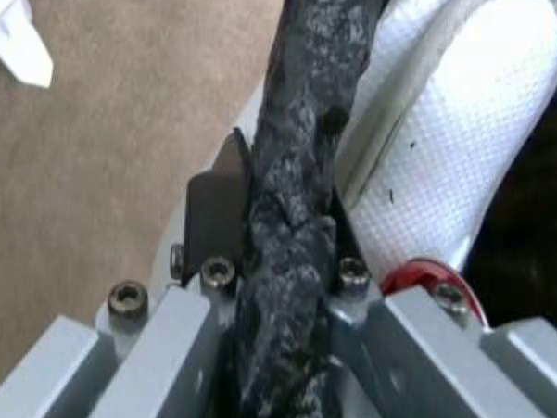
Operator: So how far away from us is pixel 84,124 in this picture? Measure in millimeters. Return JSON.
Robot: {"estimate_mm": 491}
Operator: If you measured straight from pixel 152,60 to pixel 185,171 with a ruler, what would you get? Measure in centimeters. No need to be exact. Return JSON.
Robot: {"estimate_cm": 12}
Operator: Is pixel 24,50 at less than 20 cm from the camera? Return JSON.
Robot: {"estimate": false}
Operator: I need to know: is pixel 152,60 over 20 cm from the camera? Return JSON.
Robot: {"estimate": true}
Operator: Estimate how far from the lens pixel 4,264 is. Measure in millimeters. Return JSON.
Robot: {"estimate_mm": 405}
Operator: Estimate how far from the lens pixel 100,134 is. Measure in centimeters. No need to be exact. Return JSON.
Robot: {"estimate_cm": 50}
